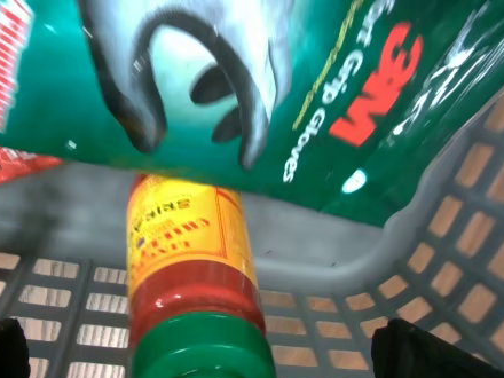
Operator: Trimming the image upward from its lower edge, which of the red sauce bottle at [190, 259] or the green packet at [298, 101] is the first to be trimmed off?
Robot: the red sauce bottle
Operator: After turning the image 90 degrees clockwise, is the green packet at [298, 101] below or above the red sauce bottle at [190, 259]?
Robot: below
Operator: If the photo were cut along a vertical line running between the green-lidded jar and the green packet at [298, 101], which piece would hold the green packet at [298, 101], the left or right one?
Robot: right
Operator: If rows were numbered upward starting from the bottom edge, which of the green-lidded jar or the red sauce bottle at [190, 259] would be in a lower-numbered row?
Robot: the green-lidded jar
